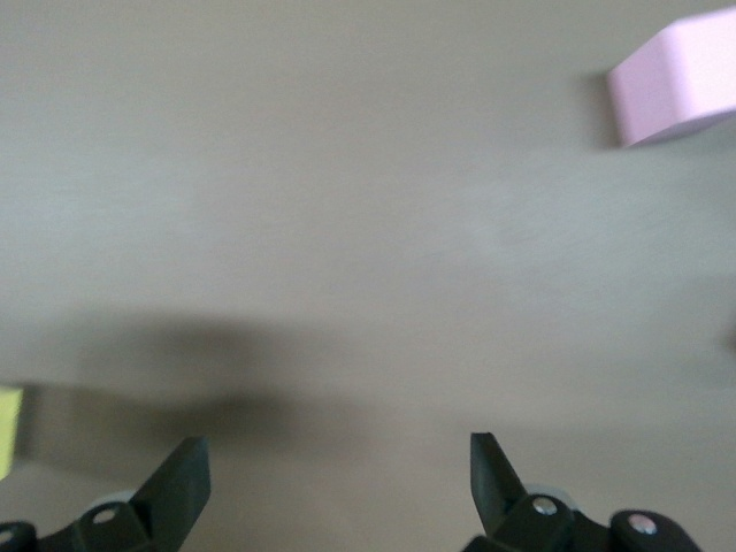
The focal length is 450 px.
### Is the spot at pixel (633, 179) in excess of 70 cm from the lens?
No

